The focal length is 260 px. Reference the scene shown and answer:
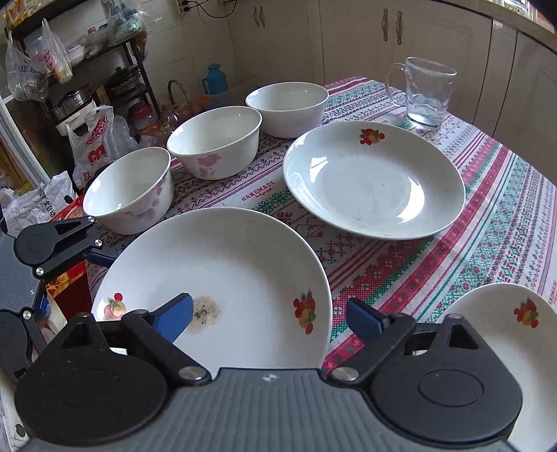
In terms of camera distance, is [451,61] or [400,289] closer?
[400,289]

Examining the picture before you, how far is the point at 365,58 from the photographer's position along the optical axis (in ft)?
2.726

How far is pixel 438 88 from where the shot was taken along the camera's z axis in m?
0.250

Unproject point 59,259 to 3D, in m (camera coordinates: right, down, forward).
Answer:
(-0.174, 0.017, 0.162)

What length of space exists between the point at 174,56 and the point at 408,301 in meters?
1.797

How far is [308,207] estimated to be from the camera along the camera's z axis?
0.657 ft

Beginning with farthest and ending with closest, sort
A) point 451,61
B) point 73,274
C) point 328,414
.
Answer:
point 451,61 → point 73,274 → point 328,414

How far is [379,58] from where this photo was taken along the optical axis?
0.776 meters

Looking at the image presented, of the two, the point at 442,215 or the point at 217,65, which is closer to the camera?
the point at 442,215

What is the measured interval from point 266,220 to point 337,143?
0.499 feet

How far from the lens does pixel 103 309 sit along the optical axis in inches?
6.89

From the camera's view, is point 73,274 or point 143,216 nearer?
point 143,216

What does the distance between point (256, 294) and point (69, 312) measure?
1.535 feet

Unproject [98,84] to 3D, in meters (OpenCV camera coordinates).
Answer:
(-1.017, -0.921, 1.081)

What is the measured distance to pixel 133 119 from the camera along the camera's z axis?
1230 millimetres

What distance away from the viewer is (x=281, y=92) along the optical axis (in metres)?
0.340

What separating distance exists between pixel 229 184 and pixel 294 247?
14.0cm

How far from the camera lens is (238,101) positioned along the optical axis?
1.531 metres

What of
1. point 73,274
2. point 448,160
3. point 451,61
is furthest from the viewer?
point 451,61

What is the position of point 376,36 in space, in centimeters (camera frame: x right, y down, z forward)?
(41.3, -78.8, 70.9)

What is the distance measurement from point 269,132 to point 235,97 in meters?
1.442

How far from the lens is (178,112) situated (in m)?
1.252

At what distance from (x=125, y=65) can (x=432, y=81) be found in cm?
164.6
